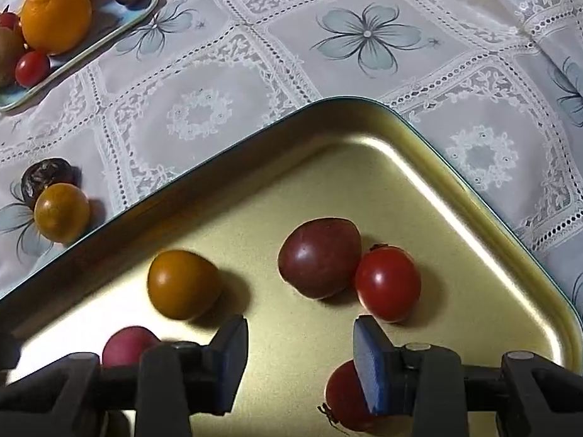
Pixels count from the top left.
distance the gold tray located at x=340, y=157 to the red tomato located at x=388, y=285: 94 mm
the red radish located at x=123, y=350 range from camera: 210 mm
the dark fruit located at x=318, y=256 vs the small orange fruit located at x=60, y=211 nearer: the dark fruit
